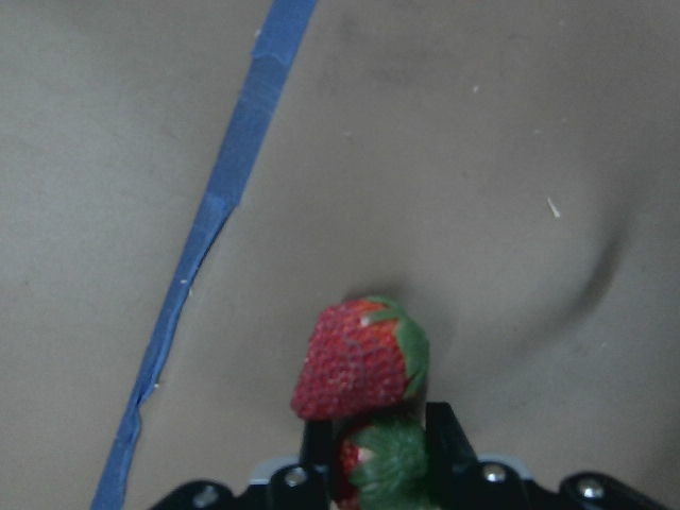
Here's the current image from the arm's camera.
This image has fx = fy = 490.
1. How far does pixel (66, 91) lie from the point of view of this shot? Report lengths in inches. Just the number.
5.1
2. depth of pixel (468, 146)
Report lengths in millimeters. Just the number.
137
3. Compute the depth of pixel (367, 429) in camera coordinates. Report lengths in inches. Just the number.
5.4
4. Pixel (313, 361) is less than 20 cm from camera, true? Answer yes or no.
Yes
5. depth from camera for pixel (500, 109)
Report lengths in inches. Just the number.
5.3
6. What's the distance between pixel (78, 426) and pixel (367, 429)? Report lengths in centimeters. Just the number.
9.2
